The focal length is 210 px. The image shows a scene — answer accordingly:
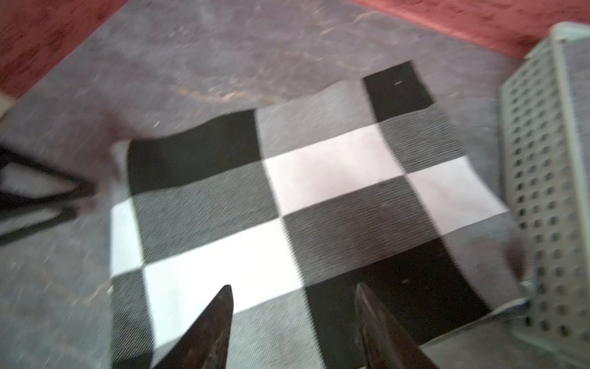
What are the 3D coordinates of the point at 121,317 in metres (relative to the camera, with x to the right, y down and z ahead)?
(-0.195, 0.144, 0.236)

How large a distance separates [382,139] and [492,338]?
0.24m

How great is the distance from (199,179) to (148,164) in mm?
82

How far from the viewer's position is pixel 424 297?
0.23 meters

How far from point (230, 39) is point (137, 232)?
0.33 metres

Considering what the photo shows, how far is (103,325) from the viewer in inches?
9.22

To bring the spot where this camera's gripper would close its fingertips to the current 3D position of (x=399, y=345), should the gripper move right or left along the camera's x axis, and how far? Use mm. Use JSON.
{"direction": "right", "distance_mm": 32}

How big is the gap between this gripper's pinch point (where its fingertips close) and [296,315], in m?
0.16

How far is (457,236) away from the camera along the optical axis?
0.814 feet

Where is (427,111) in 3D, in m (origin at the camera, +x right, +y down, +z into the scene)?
(0.202, -0.098, 0.307)

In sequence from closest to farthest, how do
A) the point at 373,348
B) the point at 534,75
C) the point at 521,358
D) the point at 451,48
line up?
the point at 373,348 < the point at 521,358 < the point at 534,75 < the point at 451,48

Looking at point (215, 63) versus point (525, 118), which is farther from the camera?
point (215, 63)

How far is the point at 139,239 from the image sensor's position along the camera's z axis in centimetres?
26.4

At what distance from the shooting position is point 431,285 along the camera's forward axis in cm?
23.1

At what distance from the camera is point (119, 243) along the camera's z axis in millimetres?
264

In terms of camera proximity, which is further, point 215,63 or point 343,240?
point 215,63

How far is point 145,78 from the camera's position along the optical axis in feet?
1.16

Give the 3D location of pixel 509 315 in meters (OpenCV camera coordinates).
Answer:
(0.227, 0.129, 0.215)

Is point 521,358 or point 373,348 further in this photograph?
point 521,358

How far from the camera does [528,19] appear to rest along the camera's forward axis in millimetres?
306

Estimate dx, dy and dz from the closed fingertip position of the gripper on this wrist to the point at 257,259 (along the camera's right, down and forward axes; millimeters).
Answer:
(-42, 36, 155)

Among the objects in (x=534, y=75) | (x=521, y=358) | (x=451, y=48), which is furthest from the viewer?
(x=451, y=48)

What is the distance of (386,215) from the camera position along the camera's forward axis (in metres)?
0.26

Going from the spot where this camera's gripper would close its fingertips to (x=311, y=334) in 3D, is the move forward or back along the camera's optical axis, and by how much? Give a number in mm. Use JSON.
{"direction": "forward", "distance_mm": 128}

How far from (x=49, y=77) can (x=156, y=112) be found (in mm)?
232

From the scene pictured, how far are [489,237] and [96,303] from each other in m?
0.47

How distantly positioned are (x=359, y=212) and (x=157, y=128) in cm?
31.8
